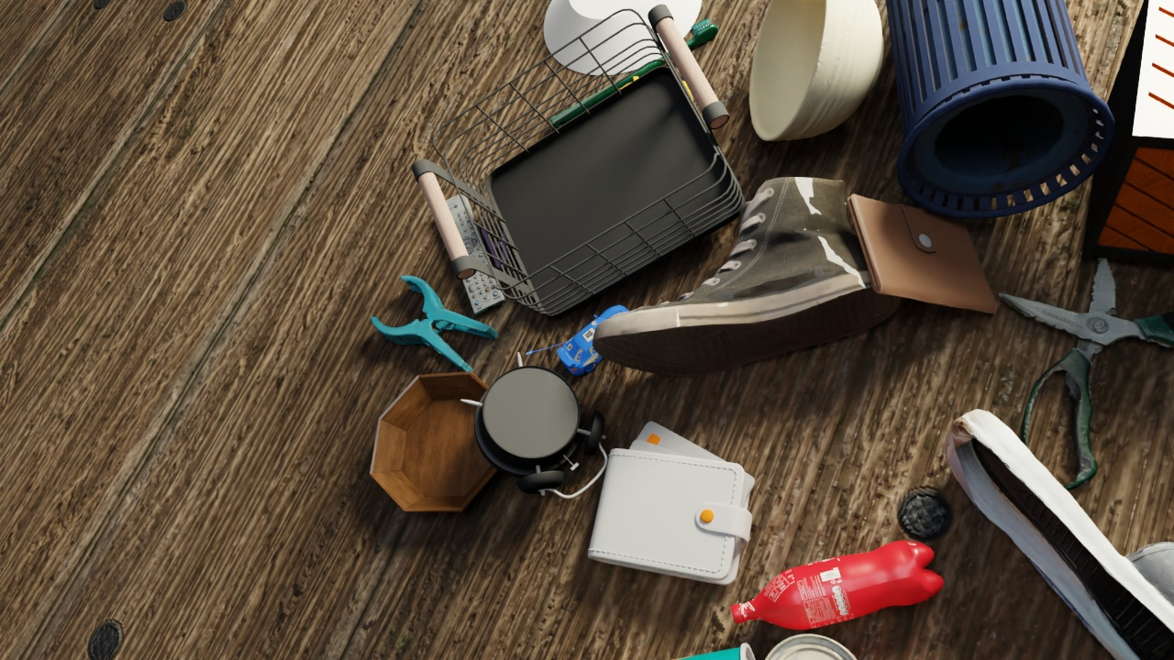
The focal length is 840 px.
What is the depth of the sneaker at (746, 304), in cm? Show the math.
Opposite edges: (597, 351), (855, 230)
Actual size across the line of sight ≈ 22.9 cm
Size in pixels = √((855 - 597)² + (351 - 230)²) = 285 px
Distance from the camera = focal length · actual size / size in pixels = 840 · 22.9 / 285 = 67.5 cm
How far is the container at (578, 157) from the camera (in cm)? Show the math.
Opposite edges: (412, 174), (733, 174)
Actual size across the line of sight ≈ 26.9 cm
Size in pixels = 733 - 412 = 321 px
Distance from the camera = focal length · actual size / size in pixels = 840 · 26.9 / 321 = 70.4 cm
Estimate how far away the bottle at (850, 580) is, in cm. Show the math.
Opposite edges: (731, 611), (934, 558)
Actual size across the line of sight ≈ 14.5 cm
Size in pixels = √((934 - 731)² + (611 - 558)²) = 210 px
Distance from the camera = focal length · actual size / size in pixels = 840 · 14.5 / 210 = 58.0 cm
